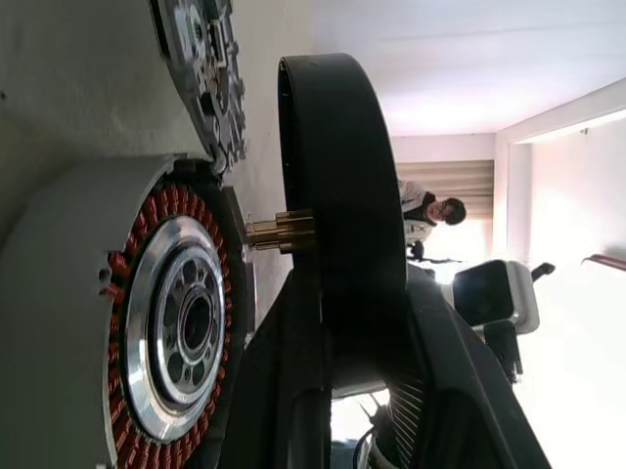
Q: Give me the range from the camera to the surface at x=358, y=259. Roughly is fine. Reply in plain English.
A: Estimated at 7 centimeters.
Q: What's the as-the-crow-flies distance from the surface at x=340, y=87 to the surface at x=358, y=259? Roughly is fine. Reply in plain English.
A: About 3 centimeters.
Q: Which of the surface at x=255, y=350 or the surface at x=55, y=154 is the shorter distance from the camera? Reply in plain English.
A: The surface at x=255, y=350 is in front.
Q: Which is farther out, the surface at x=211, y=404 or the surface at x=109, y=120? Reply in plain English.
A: It would be the surface at x=211, y=404.
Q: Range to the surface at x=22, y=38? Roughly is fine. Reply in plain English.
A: Estimated at 8 centimeters.
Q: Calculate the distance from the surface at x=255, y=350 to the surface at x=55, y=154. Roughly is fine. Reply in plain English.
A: Best guess: 7 centimeters.
